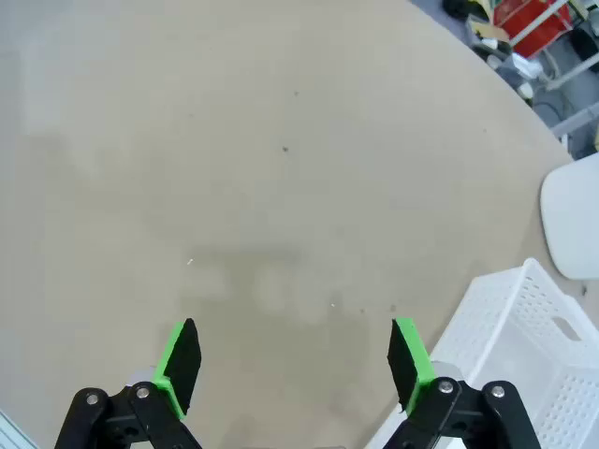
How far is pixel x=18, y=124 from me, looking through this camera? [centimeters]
22.2 centimeters
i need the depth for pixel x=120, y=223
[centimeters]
23.3 centimeters
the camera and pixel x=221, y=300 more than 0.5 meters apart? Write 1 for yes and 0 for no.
0
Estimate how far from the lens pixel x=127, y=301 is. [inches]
8.9 inches
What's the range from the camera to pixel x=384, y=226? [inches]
10.6 inches
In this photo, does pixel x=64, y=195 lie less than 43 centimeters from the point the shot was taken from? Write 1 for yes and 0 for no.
1
